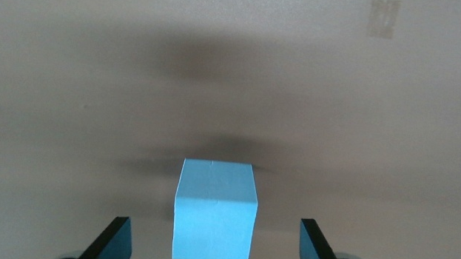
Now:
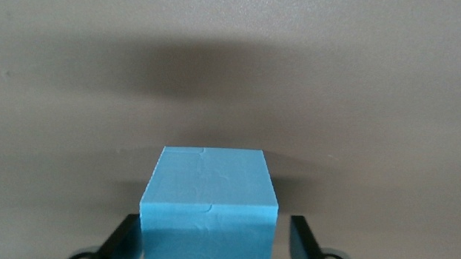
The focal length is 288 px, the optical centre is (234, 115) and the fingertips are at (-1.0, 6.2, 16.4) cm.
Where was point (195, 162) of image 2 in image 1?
[206, 171]
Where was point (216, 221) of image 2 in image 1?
[220, 212]
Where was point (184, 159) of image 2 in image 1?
[199, 168]
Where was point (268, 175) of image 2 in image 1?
[253, 182]
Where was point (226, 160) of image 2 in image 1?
[227, 170]
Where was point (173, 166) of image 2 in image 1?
[192, 173]
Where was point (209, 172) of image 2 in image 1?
[215, 179]
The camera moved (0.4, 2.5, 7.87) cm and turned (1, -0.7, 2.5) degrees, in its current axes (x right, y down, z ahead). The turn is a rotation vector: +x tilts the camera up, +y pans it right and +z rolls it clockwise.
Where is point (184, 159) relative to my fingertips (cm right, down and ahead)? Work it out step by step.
In image 1: (199, 168)
Lens distortion: small
With the camera's turn undone = (199, 168) rotated by (-1, 0.7, -2.5) degrees = (205, 175)
Shift in x = 205 - 184 = 21 px
Pixels from centre = 205 - 234 = -29 px
Depth = (focal length × move right - pixels from centre × move ahead) / shift = (288 × 0.4 - (-29) × 7.87) / 21 = (115.2 - (-228.23)) / 21 = 343.43 / 21 = 16.4 cm
Right of the camera = (x - centre x) × depth / focal length = (184 - 234) × 16.4 / 288 = -2.8 cm
Down from the camera = (y - centre y) × depth / focal length = (159 - 115) × 16.4 / 288 = 2.5 cm
Offset = (right, down, depth) - fingertips = (-2.8, 2.5, 16.4) - (-1.0, 6.2, 16.4) = (-1.8, -3.7, 0.0) cm
Between the fingers? no
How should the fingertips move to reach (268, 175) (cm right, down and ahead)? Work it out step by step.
In image 1: (253, 182)
Lens distortion: small, but the point shifts too little to triangulate reliably
Estimated depth ≈ 15.1 cm
Right of the camera = (x - centre x) × depth / focal length = (268 - 234) × 15.1 / 288 = 1.8 cm
Down from the camera = (y - centre y) × depth / focal length = (175 - 115) × 15.1 / 288 = 3.1 cm
Offset = (right, down, depth) - fingertips = (1.8, 3.1, 15.1) - (-1.0, 6.2, 16.4) = (2.8, -3.1, -1.3) cm
Between the fingers? no
